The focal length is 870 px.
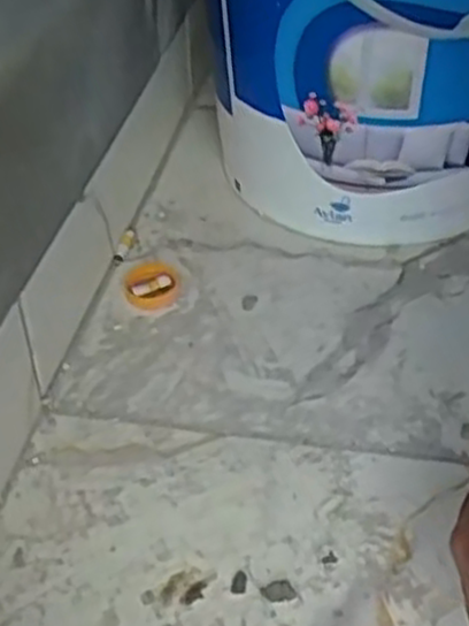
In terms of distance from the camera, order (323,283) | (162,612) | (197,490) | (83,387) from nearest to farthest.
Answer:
1. (162,612)
2. (197,490)
3. (83,387)
4. (323,283)

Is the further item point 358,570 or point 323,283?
point 323,283

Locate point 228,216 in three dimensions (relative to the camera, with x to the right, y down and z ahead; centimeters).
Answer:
(-0.5, -8.0, 72.5)

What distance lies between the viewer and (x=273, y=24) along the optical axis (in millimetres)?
593

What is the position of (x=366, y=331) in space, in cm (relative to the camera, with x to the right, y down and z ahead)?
(9.4, 1.3, 62.1)

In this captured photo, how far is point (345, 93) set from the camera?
0.595 meters

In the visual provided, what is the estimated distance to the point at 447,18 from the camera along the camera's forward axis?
0.544 metres

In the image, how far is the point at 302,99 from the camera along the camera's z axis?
0.617 meters

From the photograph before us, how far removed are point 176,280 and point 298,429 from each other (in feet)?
0.543

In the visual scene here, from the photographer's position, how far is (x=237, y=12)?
0.618m

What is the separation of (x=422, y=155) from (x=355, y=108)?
6.5 cm

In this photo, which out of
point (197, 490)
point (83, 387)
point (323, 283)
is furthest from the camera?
point (323, 283)

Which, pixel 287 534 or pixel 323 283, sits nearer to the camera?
pixel 287 534

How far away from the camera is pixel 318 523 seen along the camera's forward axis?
50.8cm

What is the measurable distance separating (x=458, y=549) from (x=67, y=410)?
28.6cm

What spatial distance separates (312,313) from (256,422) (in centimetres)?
10.6

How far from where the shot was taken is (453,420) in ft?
1.835

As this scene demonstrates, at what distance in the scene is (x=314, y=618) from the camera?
0.466m

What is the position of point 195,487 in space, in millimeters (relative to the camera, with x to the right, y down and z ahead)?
(-22, 102, 531)

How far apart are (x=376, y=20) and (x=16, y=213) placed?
25.9 cm

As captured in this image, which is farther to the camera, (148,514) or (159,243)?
(159,243)

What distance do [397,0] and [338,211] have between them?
0.585 feet

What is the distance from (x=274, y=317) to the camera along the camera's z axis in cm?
63.6
